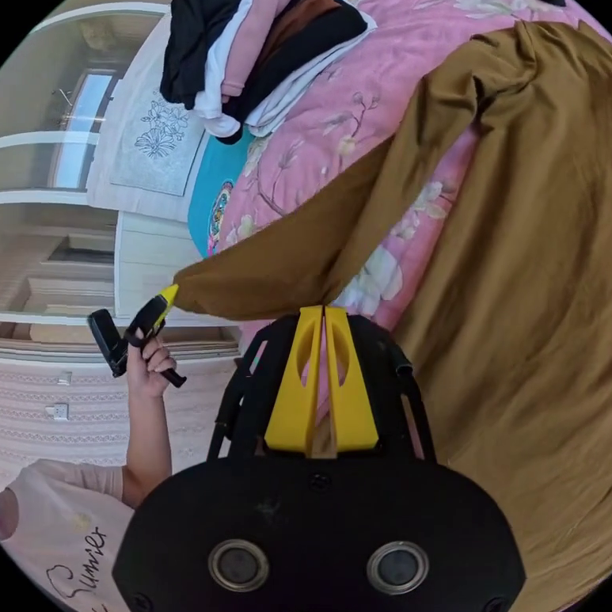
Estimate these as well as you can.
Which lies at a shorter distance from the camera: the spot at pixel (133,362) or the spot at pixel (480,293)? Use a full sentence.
When the spot at pixel (133,362) and the spot at pixel (480,293) are compared by distance to the camera, the closer is the spot at pixel (480,293).

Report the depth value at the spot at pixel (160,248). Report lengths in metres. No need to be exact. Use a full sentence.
The spot at pixel (160,248) has a depth from the camera of 1.01 meters.

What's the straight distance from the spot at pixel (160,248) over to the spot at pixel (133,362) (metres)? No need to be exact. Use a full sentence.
The spot at pixel (160,248) and the spot at pixel (133,362) are 0.96 meters apart.

